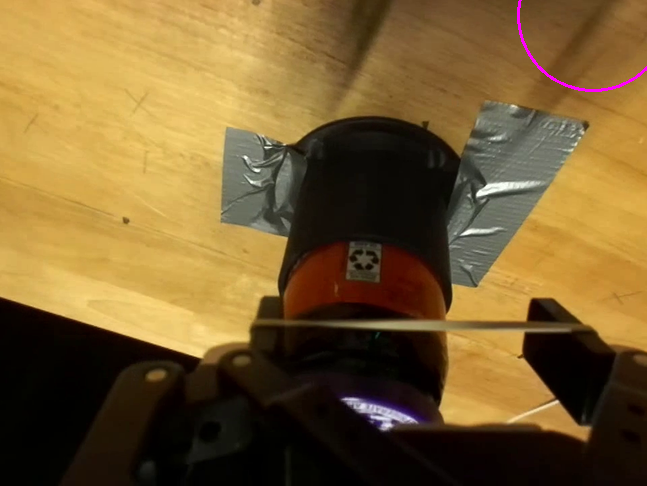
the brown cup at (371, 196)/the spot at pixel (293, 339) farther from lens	the brown cup at (371, 196)
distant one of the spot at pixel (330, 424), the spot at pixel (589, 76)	the spot at pixel (589, 76)
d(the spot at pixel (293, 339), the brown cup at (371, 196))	7.4 centimeters
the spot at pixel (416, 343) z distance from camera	17.9 centimeters
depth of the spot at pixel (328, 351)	16.7 centimeters
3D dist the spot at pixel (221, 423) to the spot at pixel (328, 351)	5.9 centimeters
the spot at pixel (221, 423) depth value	11.3 centimeters
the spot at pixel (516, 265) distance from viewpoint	29.7 centimeters
